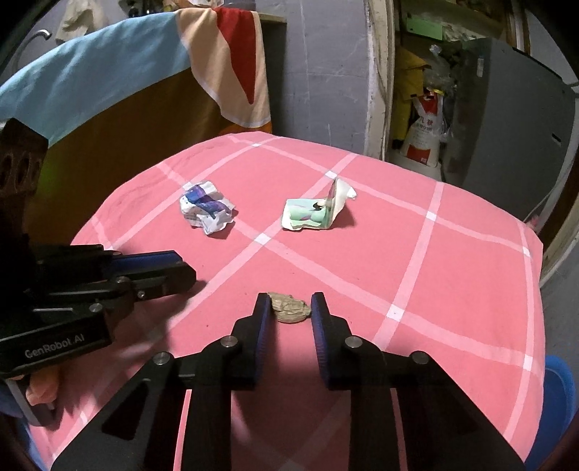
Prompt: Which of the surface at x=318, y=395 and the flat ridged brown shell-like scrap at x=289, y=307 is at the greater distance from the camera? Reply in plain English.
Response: Farther: the flat ridged brown shell-like scrap at x=289, y=307

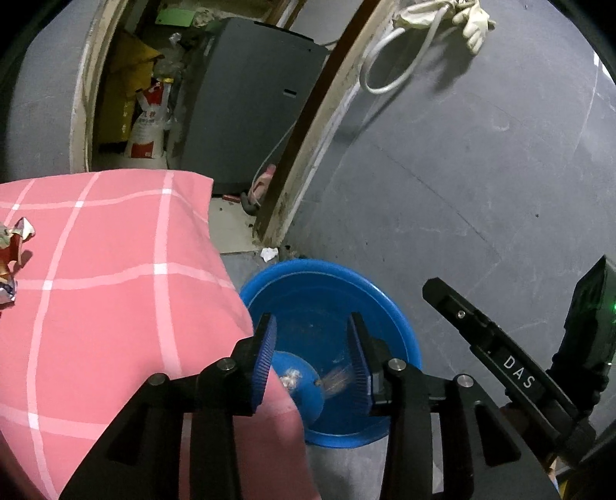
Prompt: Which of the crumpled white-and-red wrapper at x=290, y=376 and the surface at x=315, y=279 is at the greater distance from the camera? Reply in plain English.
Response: Farther: the crumpled white-and-red wrapper at x=290, y=376

